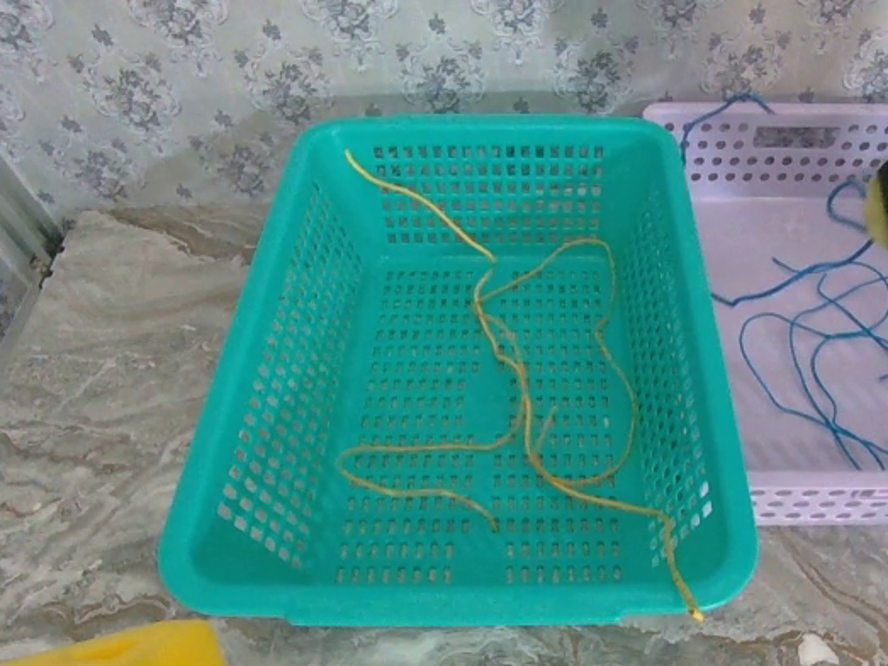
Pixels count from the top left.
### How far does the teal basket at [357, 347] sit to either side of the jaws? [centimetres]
left by 14.0

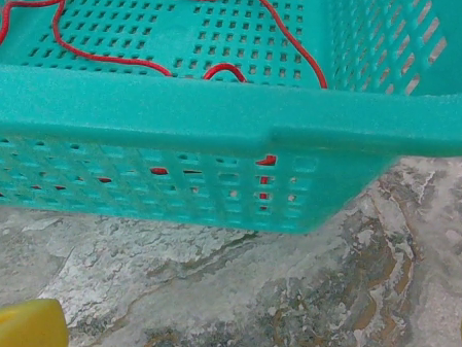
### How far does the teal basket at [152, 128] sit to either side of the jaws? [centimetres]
left by 2.1

